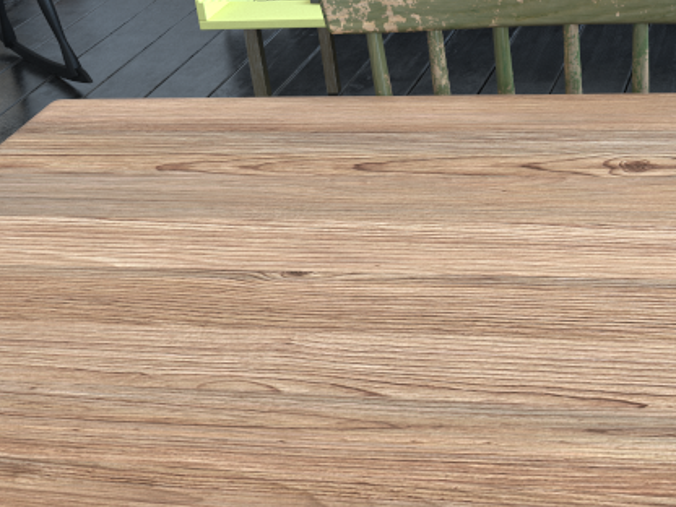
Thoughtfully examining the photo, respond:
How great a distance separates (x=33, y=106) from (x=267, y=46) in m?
0.64

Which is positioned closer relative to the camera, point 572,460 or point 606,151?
point 572,460

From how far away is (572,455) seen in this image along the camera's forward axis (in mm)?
811

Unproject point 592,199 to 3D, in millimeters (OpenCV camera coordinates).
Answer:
(199, -43, 1105)

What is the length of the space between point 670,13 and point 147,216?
509 mm

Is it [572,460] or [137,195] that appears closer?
[572,460]

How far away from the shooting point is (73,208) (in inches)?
48.4

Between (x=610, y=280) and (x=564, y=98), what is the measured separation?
0.35 meters

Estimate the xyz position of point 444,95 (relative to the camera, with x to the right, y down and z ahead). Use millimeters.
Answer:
(103, -154, 1381)

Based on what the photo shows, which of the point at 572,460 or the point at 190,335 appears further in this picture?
the point at 190,335

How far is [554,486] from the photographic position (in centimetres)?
79

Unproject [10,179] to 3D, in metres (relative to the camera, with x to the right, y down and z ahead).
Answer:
(-0.29, -0.07, 1.31)

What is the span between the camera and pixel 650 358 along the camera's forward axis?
0.89m

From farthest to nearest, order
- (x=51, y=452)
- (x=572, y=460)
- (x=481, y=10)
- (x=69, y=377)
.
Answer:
(x=481, y=10) > (x=69, y=377) > (x=51, y=452) > (x=572, y=460)

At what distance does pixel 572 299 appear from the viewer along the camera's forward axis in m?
0.97

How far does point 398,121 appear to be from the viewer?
1.30 meters

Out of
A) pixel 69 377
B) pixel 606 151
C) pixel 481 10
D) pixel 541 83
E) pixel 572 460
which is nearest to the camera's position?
pixel 572 460

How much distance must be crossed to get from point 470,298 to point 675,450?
0.23m

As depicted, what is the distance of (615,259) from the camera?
101 centimetres

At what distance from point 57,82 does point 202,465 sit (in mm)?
3132

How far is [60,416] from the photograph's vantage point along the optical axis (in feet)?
3.06

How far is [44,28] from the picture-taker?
4.35 metres

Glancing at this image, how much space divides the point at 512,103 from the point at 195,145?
29 cm
